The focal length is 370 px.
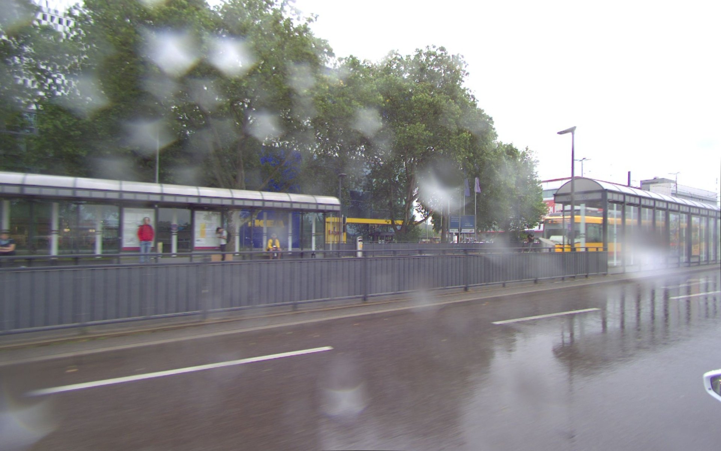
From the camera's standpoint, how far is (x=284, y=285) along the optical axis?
242 inches

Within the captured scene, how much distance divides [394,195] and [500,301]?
34.8m

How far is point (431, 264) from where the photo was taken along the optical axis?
7.99 m

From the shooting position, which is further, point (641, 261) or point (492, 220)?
point (492, 220)

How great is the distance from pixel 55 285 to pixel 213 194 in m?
11.8

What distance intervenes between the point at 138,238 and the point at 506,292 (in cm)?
1387

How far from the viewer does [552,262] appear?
1075 centimetres

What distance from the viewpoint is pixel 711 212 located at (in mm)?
19585

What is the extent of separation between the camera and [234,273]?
5693 mm

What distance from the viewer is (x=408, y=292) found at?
760cm

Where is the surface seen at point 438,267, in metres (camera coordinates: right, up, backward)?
(1.65, -0.84, -8.13)

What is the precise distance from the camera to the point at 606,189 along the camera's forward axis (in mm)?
12843

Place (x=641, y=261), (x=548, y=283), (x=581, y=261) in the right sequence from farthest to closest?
(x=641, y=261) > (x=581, y=261) > (x=548, y=283)

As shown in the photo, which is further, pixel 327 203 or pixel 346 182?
pixel 346 182

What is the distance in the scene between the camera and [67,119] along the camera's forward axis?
67.5 feet

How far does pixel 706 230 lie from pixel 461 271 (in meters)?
18.9

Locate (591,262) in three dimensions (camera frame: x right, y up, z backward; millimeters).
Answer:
(7489, -1066, -12149)

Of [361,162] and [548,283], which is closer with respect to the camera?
[548,283]

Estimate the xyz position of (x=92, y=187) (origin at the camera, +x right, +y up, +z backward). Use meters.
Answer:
(-9.87, 1.42, -13.48)

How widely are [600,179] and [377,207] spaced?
30.4 metres

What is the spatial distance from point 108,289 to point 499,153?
38881 millimetres

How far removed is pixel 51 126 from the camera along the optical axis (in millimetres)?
20494

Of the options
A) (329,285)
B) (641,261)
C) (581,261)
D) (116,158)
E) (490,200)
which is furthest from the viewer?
(490,200)
